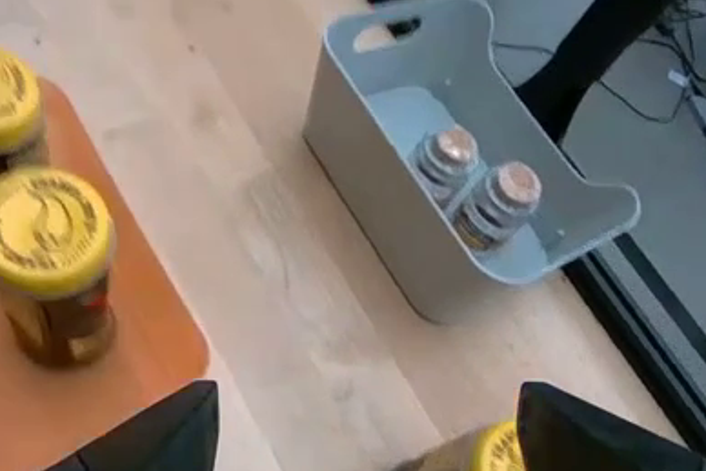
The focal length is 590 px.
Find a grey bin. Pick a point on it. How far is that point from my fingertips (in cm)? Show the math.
Where the fingertips would meet: pixel (371, 401), depth ≈ 10.9 cm
Grey bin: pixel (395, 91), depth ≈ 45.0 cm
Ahead = object depth - fingertip depth = 45.0 - 10.9 = 34.1 cm
Right of the fingertips ≈ 5.2 cm
Down from the fingertips ≈ -17.8 cm
Straight-line distance = √(ahead² + right² + down²) = √(34.1² + 5.2² + (-17.8)²) = 38.8 cm
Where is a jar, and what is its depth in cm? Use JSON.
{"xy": [40, 222], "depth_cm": 21.7}
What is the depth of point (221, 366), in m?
0.33
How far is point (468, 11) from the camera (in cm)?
39.9
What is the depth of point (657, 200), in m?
1.78
